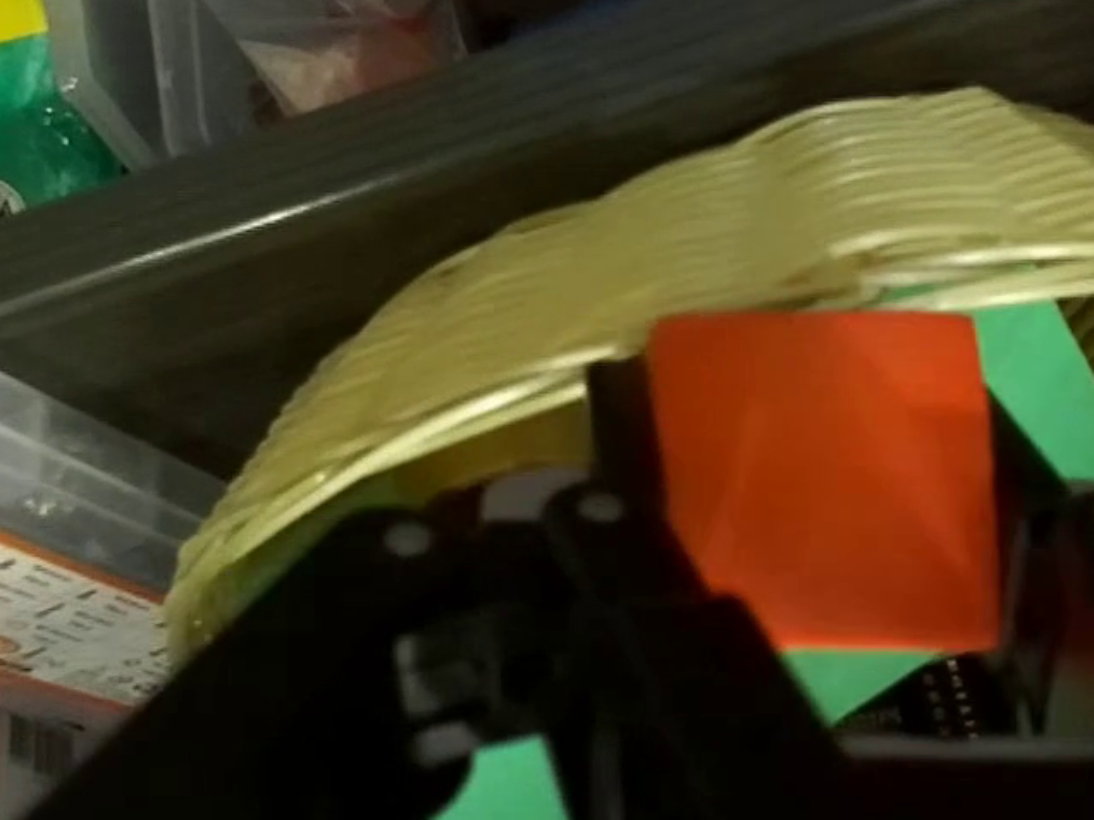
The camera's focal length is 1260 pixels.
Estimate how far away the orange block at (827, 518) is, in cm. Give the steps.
Physical size ≈ 3.9 cm
Opposite edges: (813, 313), (836, 647)
Size in pixels = √((836 − 813)² + (647 − 313)²) = 335 px
Depth = focal length × physical size ÷ size in pixels = 1260 × 3.9 ÷ 335 = 14.7 cm
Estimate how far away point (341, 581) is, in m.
0.11
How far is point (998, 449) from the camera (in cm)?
14.6
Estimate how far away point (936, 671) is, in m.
0.34
